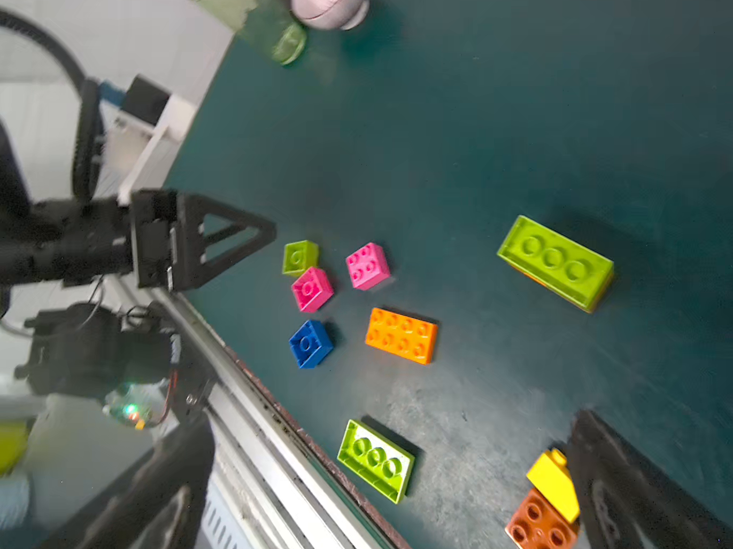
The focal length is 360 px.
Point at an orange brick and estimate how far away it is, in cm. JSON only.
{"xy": [400, 334], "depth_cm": 31.8}
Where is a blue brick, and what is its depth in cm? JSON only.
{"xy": [311, 343], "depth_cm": 35.4}
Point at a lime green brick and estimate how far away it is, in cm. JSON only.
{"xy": [301, 252], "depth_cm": 40.1}
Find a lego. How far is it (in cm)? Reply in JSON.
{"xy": [547, 256], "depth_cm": 25.1}
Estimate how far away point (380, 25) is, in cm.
46.5
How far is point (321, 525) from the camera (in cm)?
31.4
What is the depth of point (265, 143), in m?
0.523
